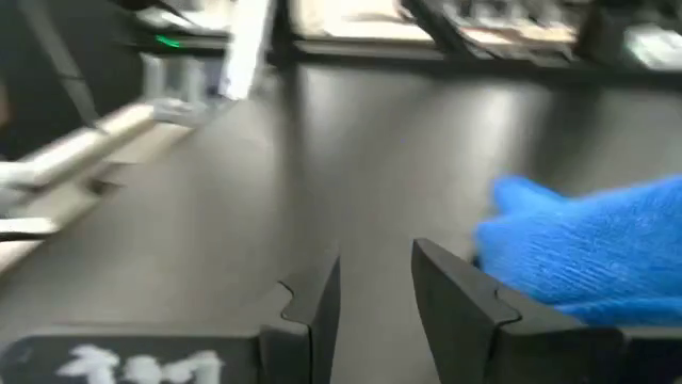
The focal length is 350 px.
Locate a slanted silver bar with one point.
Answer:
(97,134)

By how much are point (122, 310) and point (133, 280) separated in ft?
0.063

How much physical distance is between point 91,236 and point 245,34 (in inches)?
10.68

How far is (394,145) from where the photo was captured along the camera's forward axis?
0.926ft

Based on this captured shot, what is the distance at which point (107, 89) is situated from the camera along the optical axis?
2.007 metres

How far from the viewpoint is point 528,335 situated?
0.167 ft

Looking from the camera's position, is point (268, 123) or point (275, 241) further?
point (268, 123)

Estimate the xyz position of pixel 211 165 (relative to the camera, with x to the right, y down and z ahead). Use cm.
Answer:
(-10.5, -2.2, 27.4)

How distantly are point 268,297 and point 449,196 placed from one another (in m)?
0.183

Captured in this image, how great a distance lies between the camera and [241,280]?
18.8cm

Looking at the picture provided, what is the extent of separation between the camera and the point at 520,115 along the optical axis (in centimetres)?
30.6

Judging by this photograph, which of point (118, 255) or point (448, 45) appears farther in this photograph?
point (448, 45)

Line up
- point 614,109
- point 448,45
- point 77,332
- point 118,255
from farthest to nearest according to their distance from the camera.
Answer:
point 448,45, point 614,109, point 118,255, point 77,332

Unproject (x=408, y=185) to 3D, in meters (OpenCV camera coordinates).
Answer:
(0.045, -0.006, 0.242)

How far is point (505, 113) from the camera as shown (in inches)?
12.27

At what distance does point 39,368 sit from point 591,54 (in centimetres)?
45.2

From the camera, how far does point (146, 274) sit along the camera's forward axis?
0.194 meters

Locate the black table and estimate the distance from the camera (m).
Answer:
(352, 160), 0.270 m

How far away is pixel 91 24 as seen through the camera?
1.849m
